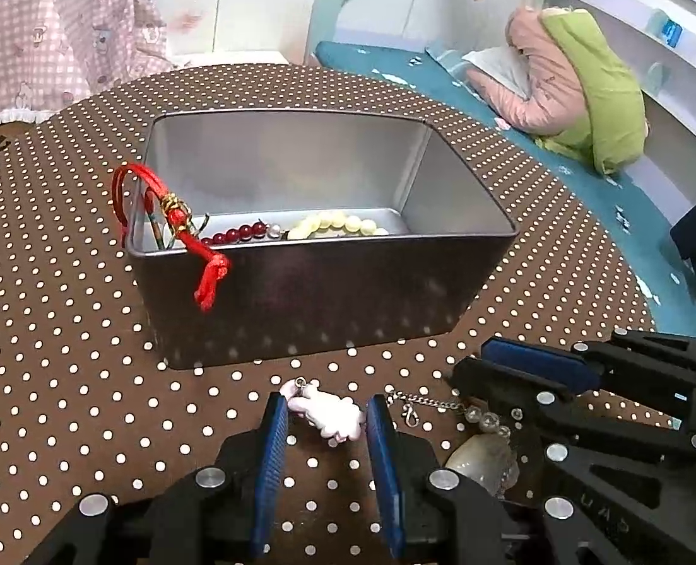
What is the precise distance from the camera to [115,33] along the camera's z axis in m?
0.80

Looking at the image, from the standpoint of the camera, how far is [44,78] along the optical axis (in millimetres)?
521

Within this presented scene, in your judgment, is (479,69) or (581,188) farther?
(479,69)

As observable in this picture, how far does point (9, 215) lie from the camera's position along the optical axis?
0.586 ft

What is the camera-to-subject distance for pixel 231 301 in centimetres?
12.4

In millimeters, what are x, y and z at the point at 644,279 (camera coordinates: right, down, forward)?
(808, -26, 827)

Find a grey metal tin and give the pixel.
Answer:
[326,294]

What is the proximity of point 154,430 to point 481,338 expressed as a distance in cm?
16.2

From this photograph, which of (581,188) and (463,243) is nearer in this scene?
(463,243)

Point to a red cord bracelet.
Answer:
(175, 218)

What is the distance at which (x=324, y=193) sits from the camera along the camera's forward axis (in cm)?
21.9

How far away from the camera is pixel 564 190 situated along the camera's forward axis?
34.4 cm

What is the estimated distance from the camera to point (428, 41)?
1.50 m

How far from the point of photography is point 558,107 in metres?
1.05

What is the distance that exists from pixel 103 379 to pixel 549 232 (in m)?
0.31

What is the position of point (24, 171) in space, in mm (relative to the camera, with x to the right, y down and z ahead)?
(-243, -91, 209)

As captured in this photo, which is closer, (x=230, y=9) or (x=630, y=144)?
(x=630, y=144)

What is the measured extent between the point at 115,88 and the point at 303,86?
0.648ft

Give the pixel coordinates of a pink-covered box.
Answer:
[11, 67]

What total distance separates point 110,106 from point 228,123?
0.22 meters

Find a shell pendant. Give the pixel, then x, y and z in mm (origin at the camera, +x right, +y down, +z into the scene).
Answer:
[481, 461], at (56, 72, 141)

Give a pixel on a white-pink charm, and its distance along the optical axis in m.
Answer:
(329, 415), 0.120 m
